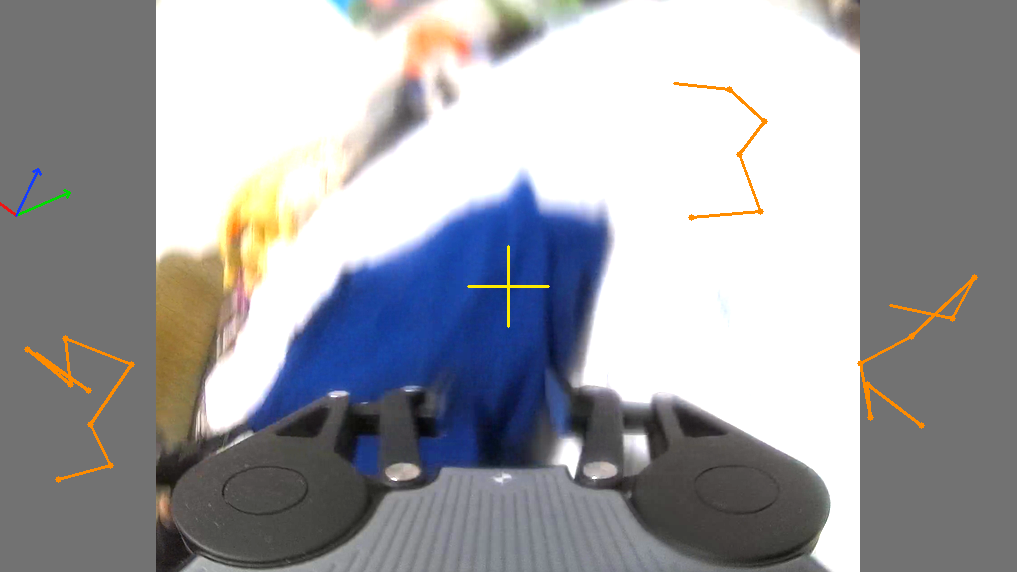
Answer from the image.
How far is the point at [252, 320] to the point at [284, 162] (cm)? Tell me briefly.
~65.1 centimeters

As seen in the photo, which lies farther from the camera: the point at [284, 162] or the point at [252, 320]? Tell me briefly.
The point at [284, 162] is the more distant one.

